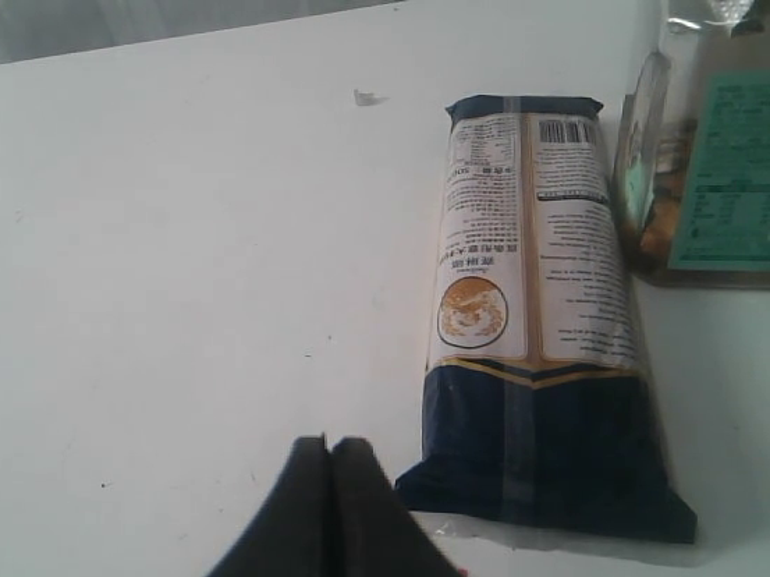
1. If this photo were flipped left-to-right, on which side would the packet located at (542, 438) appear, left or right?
left
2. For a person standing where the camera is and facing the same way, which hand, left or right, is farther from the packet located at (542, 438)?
left
